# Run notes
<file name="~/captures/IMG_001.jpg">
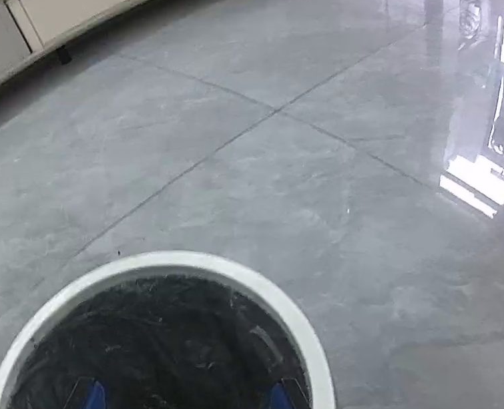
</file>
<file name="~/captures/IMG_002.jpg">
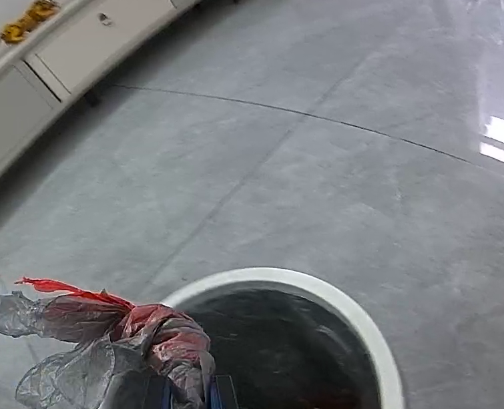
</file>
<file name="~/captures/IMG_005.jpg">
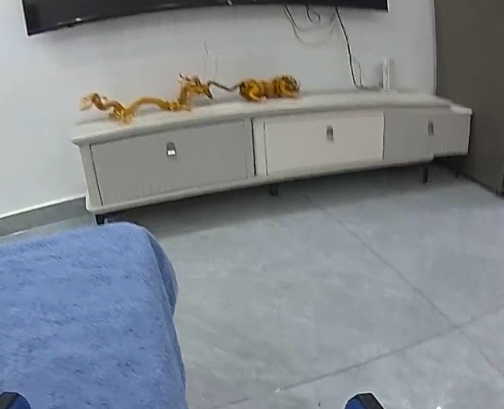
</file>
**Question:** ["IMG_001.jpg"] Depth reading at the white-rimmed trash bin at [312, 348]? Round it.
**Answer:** ~25 cm

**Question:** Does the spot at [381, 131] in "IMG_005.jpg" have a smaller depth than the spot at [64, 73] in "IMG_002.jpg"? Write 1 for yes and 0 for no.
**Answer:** 0

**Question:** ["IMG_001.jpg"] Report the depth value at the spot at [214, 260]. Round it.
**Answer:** ~31 cm

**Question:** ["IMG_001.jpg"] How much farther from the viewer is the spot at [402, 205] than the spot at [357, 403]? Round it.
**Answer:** ~22 cm

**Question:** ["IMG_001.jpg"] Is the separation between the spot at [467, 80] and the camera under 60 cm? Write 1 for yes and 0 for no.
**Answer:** 0

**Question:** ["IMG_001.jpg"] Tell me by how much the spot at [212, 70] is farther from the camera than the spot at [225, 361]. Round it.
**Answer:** ~76 cm

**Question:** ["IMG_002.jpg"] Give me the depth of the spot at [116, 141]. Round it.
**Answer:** ~125 cm

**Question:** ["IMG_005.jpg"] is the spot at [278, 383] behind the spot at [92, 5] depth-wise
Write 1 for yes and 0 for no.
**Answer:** 0

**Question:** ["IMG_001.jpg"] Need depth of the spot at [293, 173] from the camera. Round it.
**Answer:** ~76 cm

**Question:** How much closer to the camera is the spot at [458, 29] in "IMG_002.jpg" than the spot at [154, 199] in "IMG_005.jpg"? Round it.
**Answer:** 50 cm

